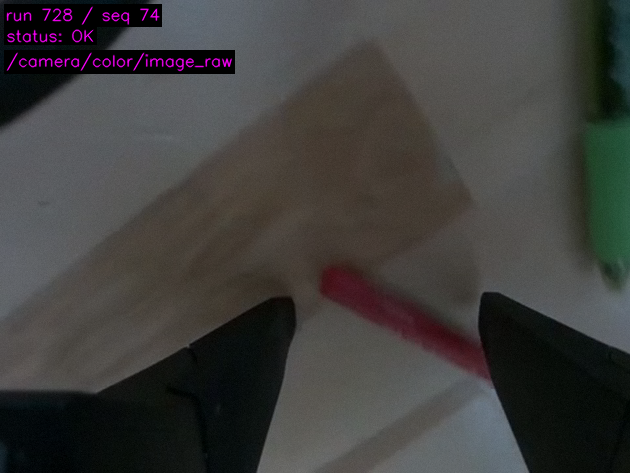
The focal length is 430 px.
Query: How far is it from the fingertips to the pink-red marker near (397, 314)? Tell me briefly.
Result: Roughly 0.6 cm.
